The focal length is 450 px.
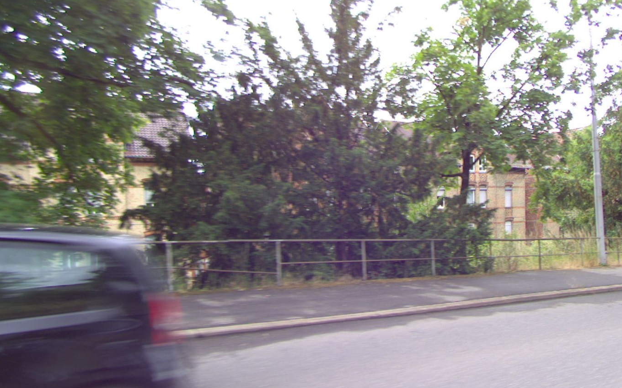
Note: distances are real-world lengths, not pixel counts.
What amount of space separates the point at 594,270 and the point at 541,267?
4.38 feet

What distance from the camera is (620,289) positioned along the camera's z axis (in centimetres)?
969

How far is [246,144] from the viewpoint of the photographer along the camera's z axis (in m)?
10.4

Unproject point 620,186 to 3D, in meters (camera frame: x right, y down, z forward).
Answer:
(12.31, -0.33, 16.89)

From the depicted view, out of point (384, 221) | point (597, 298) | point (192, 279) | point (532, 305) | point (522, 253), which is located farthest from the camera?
point (522, 253)

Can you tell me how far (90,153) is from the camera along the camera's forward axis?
13.2 m

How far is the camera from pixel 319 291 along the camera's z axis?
8.37 meters

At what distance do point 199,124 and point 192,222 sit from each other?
226 centimetres

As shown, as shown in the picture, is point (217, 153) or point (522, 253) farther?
point (522, 253)

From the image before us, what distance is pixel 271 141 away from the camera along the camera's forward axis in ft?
34.6

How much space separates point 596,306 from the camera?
757 centimetres

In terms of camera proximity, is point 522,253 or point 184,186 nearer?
point 184,186

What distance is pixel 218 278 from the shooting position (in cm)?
334

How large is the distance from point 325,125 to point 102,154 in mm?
7025

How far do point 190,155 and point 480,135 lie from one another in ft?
25.4

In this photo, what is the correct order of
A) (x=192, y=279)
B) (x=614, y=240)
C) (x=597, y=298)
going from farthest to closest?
(x=614, y=240) → (x=597, y=298) → (x=192, y=279)

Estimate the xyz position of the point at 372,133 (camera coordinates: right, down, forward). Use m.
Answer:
(1.49, -1.42, 10.90)

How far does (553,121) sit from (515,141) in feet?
3.54

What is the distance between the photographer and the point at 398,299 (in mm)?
7891

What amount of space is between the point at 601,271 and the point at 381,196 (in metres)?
6.68

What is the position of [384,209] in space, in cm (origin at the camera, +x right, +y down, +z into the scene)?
(184, 36, 1110)

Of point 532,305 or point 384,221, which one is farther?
point 384,221

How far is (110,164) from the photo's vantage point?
13.7m
